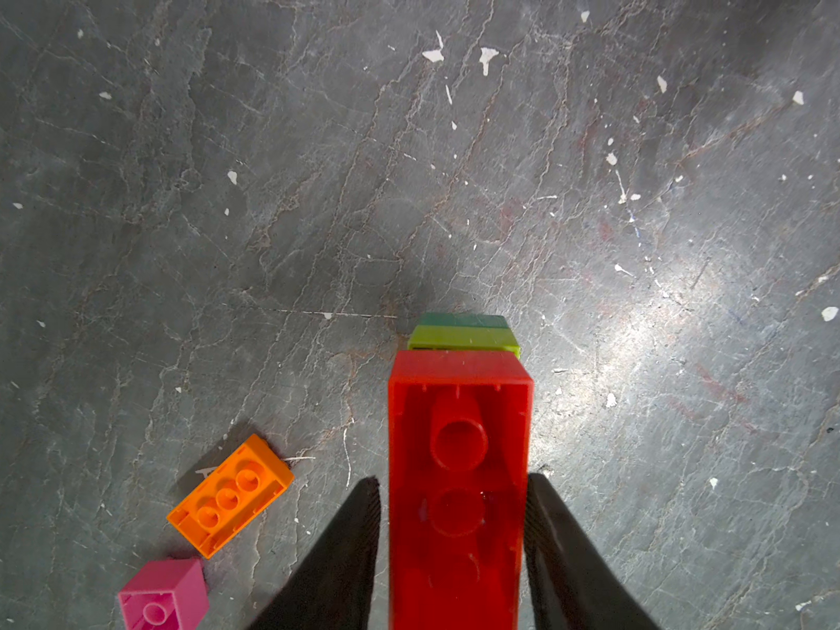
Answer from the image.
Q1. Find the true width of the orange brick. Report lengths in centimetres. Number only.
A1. 3.2

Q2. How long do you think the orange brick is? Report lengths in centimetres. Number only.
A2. 6.7

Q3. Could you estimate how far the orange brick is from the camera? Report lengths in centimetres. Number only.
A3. 19.1

